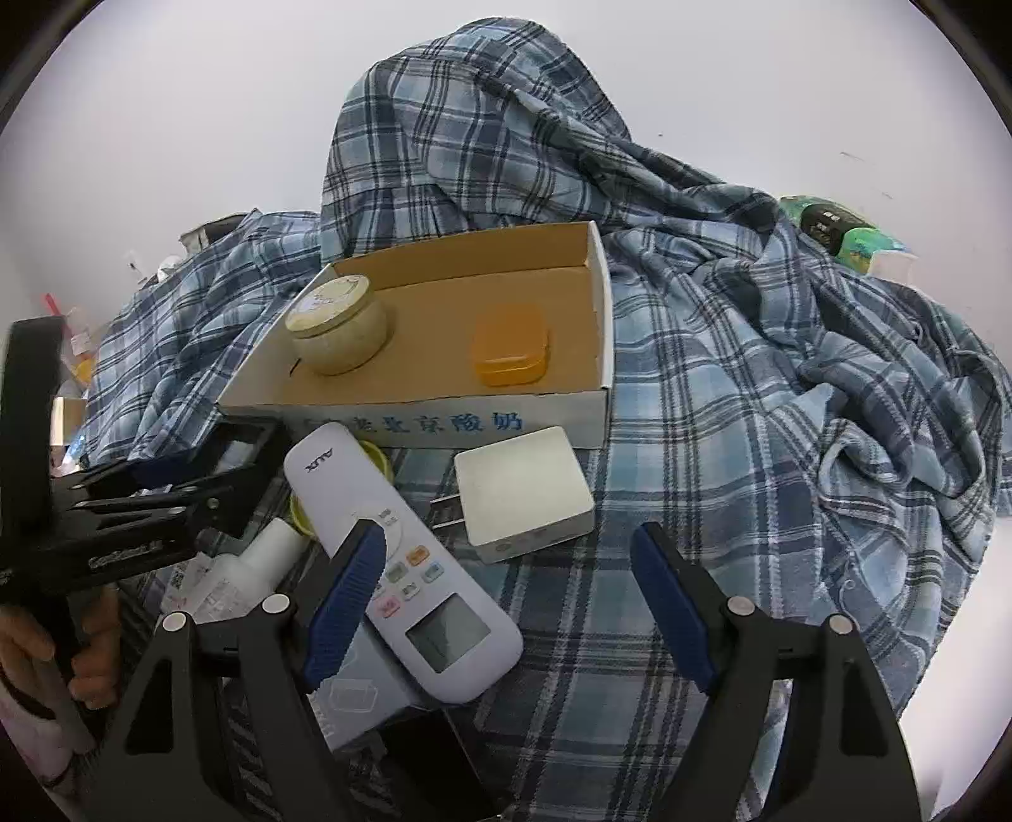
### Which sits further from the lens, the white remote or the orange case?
orange case

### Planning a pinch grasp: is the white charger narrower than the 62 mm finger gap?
yes

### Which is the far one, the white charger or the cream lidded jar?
cream lidded jar

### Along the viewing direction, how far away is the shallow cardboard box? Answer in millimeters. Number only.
173

